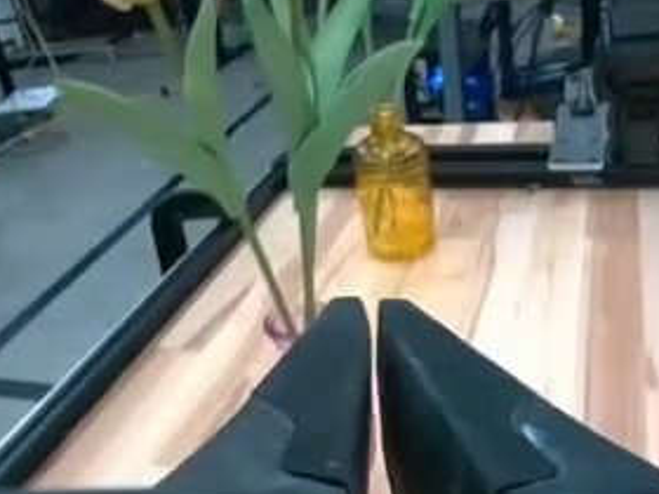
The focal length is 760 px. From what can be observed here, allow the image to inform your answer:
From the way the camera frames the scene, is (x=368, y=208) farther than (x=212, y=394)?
Yes

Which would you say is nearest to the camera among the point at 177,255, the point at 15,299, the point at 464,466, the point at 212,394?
the point at 464,466

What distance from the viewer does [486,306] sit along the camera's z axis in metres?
0.59

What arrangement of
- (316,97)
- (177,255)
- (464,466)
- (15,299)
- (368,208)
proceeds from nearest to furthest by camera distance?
(464,466) → (316,97) → (368,208) → (177,255) → (15,299)

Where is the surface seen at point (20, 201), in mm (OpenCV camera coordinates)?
(-1422, -211, 3435)

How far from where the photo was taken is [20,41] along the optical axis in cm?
511.3

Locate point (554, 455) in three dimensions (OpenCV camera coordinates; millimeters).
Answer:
(19, 17, 65)

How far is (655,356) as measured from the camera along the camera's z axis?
1.665ft

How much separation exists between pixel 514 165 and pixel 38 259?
96.19 inches

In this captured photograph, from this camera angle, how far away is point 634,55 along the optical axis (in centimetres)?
65.4

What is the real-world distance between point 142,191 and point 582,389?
3.01m

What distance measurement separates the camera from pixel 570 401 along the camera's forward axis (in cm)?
48.2

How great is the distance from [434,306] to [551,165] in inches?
9.26

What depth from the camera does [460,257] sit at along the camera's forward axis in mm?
657

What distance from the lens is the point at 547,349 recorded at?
53.1 centimetres

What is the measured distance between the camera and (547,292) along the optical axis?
1.936ft

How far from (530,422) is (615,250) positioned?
1.972 feet

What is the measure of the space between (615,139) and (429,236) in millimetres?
215

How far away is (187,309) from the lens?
64.8 centimetres

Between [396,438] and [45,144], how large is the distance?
4395 mm

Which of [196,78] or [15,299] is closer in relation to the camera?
[196,78]

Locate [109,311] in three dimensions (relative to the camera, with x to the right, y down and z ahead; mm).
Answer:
(-713, 208, 2455)

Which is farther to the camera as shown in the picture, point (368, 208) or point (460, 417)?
point (368, 208)
